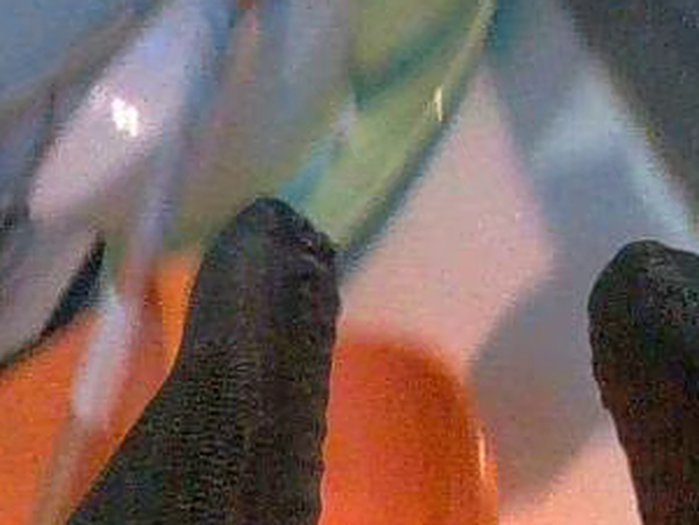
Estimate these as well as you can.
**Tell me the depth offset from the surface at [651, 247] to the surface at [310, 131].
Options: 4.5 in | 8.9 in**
8.9 in

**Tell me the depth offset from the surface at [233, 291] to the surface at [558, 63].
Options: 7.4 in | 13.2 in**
7.4 in

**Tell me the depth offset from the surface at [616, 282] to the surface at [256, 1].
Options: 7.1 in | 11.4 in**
7.1 in

